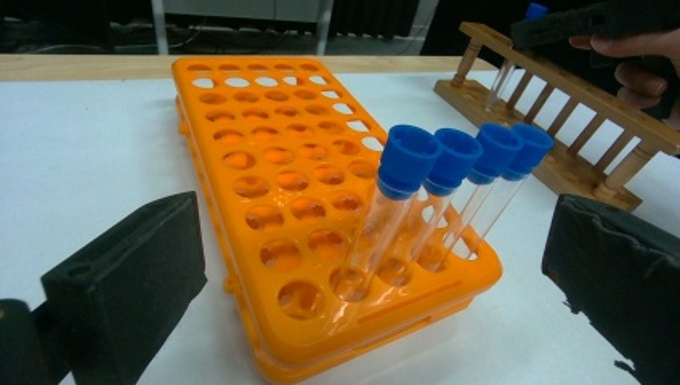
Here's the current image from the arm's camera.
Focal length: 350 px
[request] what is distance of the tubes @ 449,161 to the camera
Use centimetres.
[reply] approx. 11.0 centimetres
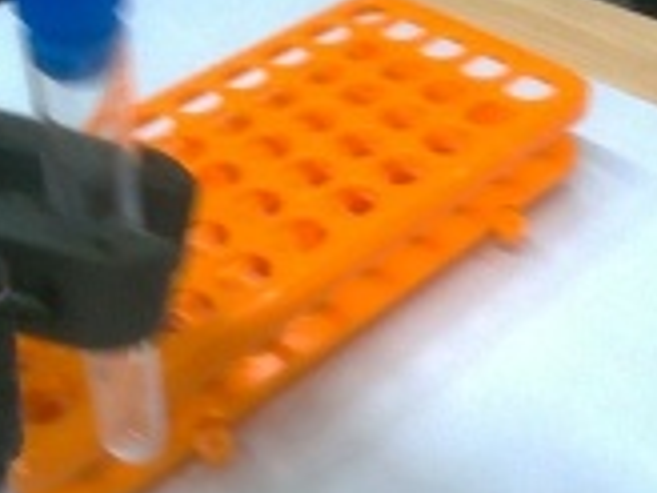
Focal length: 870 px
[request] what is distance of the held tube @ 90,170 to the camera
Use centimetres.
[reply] approx. 13.8 centimetres
